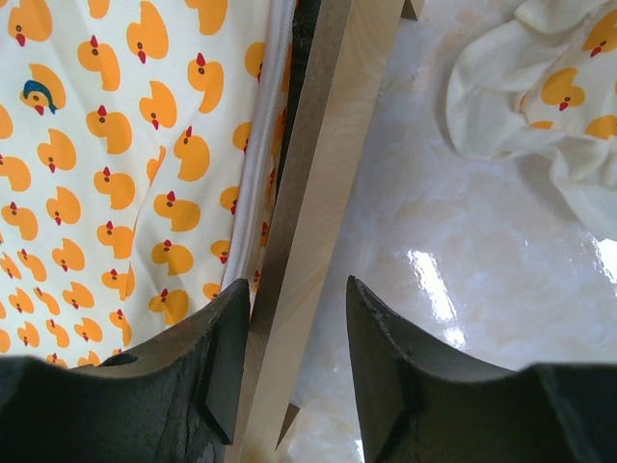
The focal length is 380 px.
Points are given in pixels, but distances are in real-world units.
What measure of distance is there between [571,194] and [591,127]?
2.7 cm

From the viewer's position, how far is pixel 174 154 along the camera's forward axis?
0.13 m

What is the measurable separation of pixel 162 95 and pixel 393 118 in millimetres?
131

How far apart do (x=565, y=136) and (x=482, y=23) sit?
0.236 ft

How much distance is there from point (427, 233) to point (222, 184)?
0.448 feet

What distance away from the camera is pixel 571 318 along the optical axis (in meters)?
0.20

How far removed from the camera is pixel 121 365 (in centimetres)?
6.9

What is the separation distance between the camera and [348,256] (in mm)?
241

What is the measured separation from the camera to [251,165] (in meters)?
0.12

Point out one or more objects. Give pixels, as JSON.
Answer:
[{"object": "bare wooden side rail", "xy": [322, 164]}]

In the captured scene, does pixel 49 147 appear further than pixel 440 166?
No

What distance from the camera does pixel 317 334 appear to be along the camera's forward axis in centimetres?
26.3

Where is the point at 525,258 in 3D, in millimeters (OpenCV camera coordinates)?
(118, 13, 203)

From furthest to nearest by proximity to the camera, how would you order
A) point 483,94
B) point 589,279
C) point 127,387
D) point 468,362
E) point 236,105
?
point 589,279, point 483,94, point 236,105, point 468,362, point 127,387

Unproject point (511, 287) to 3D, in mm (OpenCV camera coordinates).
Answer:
(113, 30, 209)

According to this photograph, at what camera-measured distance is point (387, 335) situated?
92mm

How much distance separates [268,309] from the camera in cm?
13.7

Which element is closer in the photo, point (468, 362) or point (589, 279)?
point (468, 362)
